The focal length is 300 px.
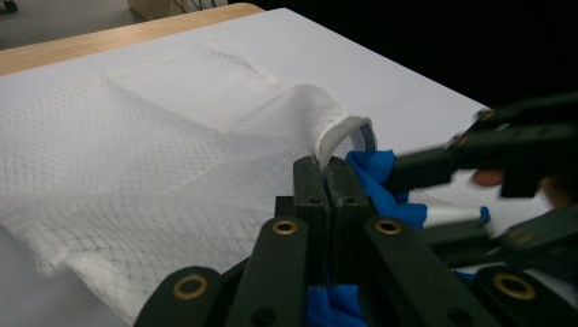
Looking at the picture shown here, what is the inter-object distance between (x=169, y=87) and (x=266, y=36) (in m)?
0.177

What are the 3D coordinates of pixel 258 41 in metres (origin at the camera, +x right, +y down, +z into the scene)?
(-0.043, -0.169, 0.408)

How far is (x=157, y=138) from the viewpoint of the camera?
0.257 meters

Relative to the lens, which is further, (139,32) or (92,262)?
(139,32)

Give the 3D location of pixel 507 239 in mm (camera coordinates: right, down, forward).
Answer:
(77, 26, 103)

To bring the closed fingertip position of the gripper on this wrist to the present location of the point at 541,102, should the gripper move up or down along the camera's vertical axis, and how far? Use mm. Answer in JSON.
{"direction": "up", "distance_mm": 38}

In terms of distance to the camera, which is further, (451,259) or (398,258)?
(451,259)

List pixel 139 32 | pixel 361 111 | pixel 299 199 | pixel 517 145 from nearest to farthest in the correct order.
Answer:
pixel 299 199, pixel 517 145, pixel 361 111, pixel 139 32

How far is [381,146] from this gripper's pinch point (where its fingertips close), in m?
0.200

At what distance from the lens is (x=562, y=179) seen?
153 mm

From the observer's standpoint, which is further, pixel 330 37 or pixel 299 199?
pixel 330 37

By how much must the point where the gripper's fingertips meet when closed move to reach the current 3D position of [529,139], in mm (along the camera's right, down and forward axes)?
(104, -19, 25)

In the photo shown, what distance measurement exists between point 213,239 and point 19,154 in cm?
17.7

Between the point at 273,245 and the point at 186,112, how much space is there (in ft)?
0.826

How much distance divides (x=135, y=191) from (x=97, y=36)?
0.960ft

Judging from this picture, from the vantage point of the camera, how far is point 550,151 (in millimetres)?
138

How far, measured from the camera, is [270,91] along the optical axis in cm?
33.2

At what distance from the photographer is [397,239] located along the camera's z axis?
67 mm

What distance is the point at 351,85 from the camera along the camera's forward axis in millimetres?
364

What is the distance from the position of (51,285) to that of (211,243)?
0.302ft

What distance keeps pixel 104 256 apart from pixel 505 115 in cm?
23.2

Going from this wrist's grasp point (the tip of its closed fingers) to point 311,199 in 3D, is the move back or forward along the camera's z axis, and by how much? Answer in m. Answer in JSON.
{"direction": "back", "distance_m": 0.031}

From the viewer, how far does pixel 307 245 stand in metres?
0.066

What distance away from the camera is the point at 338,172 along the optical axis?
0.097 m

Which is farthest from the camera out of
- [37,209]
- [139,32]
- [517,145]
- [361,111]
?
[139,32]

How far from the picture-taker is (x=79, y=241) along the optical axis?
168mm

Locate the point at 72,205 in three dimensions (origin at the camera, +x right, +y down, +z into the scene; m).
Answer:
(-0.141, 0.027, 0.191)
